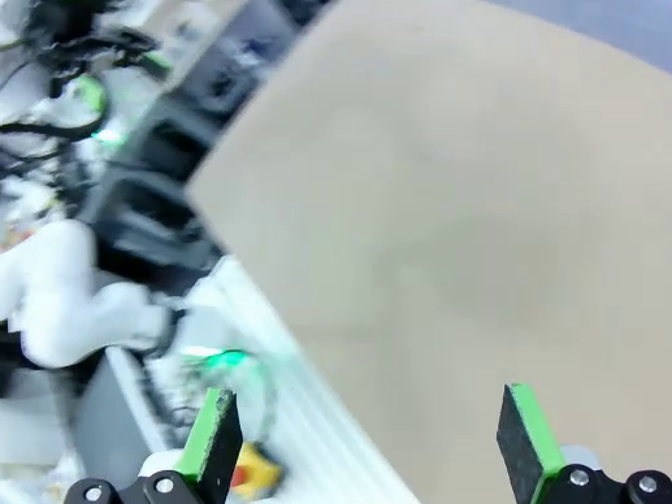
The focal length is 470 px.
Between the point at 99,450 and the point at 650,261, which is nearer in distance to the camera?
the point at 650,261

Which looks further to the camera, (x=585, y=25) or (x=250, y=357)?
(x=585, y=25)

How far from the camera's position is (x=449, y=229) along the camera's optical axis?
56.0 centimetres

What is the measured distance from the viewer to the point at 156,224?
7.189 feet

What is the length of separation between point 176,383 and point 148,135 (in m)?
1.245

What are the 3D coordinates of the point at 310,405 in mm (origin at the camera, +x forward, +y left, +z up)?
(763, 45, -259)

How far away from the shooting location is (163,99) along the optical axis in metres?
1.675

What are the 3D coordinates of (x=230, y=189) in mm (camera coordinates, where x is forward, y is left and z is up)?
(851, 195, 117)

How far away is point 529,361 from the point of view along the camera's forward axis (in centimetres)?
44.9

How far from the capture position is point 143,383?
1.030 meters

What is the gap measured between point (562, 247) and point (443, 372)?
0.626 ft

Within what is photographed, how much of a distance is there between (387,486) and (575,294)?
0.397m

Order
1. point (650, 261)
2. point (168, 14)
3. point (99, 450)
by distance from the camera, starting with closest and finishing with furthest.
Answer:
point (650, 261) → point (99, 450) → point (168, 14)

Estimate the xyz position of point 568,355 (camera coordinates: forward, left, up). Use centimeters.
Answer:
(42.7, -23.5, -10.3)

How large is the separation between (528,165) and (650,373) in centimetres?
27.9

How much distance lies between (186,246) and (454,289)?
1.951 meters

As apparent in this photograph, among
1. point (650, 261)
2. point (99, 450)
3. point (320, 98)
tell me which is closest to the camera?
point (650, 261)

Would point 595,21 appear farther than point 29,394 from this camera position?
No

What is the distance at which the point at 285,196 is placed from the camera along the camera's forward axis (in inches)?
29.77

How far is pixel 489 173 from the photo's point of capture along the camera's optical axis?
553 millimetres

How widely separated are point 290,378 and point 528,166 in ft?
1.746

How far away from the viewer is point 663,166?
42.4cm

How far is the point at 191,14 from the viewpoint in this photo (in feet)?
5.569
